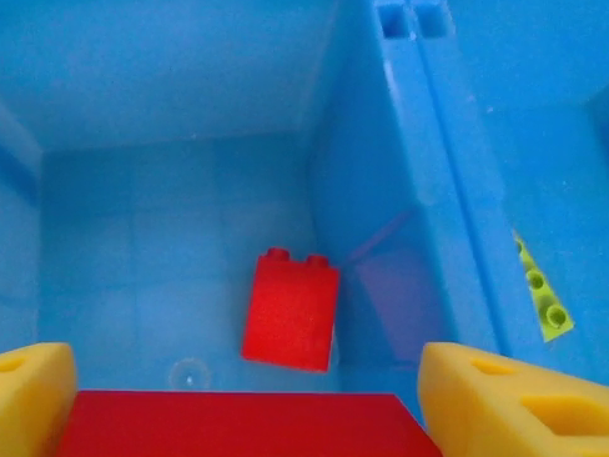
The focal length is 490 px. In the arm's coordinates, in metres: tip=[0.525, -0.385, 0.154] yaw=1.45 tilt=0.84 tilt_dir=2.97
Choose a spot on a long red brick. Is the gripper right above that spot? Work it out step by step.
Long red brick: at (246, 438)
Spot straight below the gripper: (230, 381)
Error right in the image ≈ -0.001 m
Error up in the image ≈ -0.010 m
Image right, in the arm's axes = (cos(yaw), sin(yaw)) = (cos(1.45), sin(1.45)) = (0.121, 0.993)
Image up, in the arm's axes = (-sin(yaw), cos(yaw)) = (-0.993, 0.121)
Move = error right · image right + error up · image up = -0.001 · (0.121, 0.993) + (-0.010) · (-0.993, 0.121) = (0.010, -0.002) m
Target = tip + move = (0.525, -0.385) + (0.010, -0.002) = (0.535, -0.387) m
Distance to move = √(0.010² + (-0.002)²) = 0.010 m
Lined up (within 0.02 m)? 0.010 < 0.02, so yes
